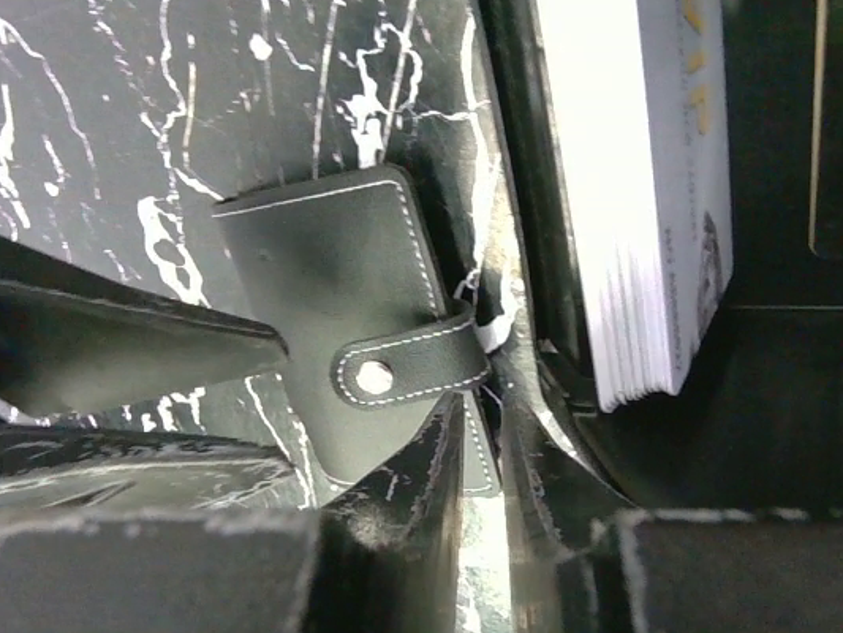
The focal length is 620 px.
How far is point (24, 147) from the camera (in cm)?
24.0
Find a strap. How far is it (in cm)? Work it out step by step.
Position in the image: (438, 356)
Opposite edges: (339, 394), (476, 340)
Apparent span = √((476 - 339)² + (394 - 340)²) = 147 px
True span ≈ 4.1 cm
Distance from the camera = focal length × true span / apparent span = 620 × 4.1 / 147 = 17.3 cm
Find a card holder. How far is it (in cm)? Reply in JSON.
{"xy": [332, 252], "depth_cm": 17.5}
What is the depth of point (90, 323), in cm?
14.8
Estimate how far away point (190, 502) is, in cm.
14.5
